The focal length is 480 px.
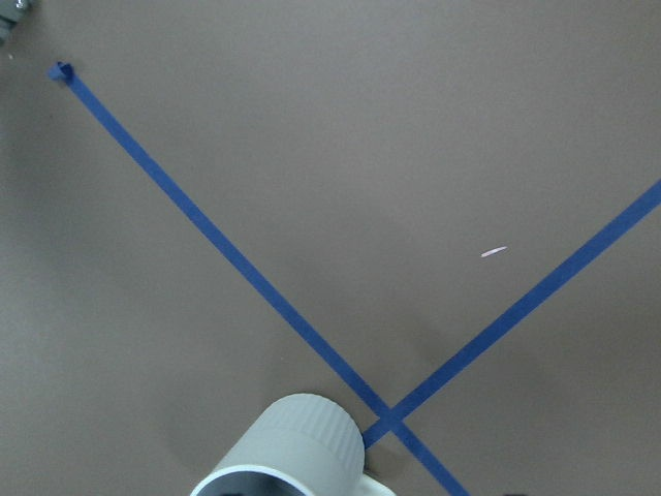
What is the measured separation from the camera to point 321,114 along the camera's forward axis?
0.290m

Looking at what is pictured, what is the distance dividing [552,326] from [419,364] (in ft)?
0.261

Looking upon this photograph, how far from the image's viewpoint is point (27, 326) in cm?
34.7

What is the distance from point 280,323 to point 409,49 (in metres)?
0.185

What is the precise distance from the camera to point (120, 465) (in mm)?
342

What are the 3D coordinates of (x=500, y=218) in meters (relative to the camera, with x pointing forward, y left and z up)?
(0.276, -0.097, 0.016)

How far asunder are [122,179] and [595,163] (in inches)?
11.49

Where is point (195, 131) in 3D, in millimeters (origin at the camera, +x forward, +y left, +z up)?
(307, 88, 74)

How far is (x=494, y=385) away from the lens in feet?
0.936

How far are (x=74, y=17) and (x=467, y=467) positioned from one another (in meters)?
0.385

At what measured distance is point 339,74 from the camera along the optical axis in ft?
0.939

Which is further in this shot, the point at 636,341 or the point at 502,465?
the point at 502,465

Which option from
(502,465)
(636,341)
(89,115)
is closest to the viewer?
(636,341)

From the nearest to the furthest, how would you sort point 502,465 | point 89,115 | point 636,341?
point 636,341 < point 502,465 < point 89,115

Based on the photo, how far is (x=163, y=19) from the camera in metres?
0.305

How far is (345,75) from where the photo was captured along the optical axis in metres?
0.286

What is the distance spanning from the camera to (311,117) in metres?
0.292

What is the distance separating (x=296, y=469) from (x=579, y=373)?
0.169m

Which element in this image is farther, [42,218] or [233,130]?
[42,218]

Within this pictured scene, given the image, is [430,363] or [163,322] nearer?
[430,363]

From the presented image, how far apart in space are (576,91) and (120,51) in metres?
0.281

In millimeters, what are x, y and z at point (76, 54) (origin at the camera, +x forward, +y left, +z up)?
(319, 171, 129)

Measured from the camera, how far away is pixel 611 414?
0.898 ft
